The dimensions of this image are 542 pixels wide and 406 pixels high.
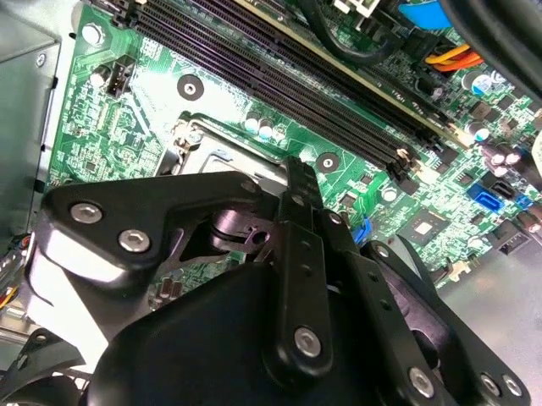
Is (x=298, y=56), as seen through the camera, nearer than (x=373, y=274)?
No

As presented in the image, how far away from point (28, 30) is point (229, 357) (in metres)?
0.16

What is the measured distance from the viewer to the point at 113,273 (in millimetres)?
67

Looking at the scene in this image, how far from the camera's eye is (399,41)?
0.384 ft

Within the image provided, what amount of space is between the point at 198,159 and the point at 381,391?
0.419 feet

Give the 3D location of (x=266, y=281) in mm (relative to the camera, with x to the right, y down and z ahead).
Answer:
(-1, 20, 85)

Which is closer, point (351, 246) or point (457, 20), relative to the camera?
point (457, 20)

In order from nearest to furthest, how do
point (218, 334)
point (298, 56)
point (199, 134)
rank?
point (218, 334) → point (298, 56) → point (199, 134)

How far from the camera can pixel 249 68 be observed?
14.0cm

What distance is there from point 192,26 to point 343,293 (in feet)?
0.37

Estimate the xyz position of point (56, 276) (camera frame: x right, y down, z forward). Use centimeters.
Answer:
(-4.5, 1.6, 6.9)

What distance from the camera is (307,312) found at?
7.2cm

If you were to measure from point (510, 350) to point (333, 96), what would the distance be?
0.683 feet

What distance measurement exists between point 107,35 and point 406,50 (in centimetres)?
12.2

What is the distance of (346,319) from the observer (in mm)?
84

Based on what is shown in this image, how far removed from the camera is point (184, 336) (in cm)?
6.2

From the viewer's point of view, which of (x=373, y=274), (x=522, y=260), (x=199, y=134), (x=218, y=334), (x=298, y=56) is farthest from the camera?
(x=522, y=260)

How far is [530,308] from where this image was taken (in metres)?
0.21

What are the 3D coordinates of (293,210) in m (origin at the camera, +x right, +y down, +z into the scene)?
(0.008, 0.003, 0.115)

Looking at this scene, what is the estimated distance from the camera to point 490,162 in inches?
6.17

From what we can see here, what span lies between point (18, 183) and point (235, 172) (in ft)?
0.43

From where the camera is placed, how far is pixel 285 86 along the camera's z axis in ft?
0.47

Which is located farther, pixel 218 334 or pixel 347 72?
pixel 347 72
